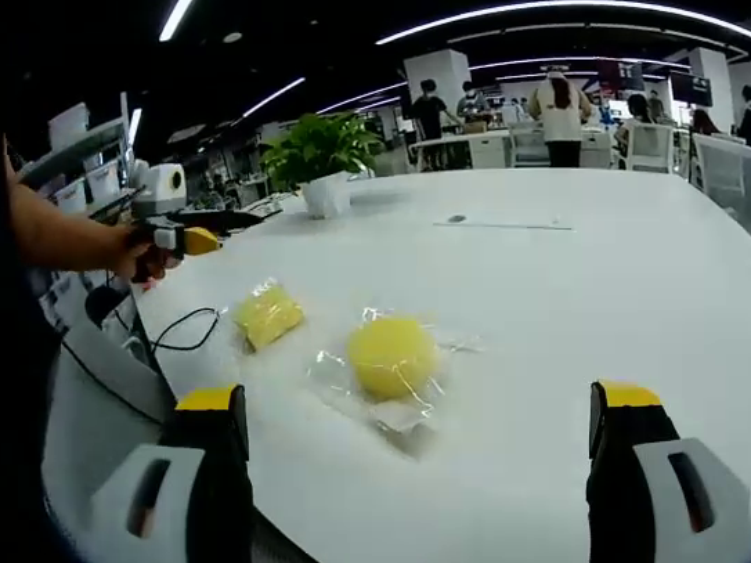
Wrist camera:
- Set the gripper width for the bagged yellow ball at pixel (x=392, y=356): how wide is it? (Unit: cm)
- roughly 7.8 cm
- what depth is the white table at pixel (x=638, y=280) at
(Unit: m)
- roughly 0.311 m
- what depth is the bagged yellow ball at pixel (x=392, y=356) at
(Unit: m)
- roughly 0.239 m
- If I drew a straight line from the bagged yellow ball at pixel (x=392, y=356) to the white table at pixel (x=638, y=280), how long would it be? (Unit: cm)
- roughly 33.2 cm
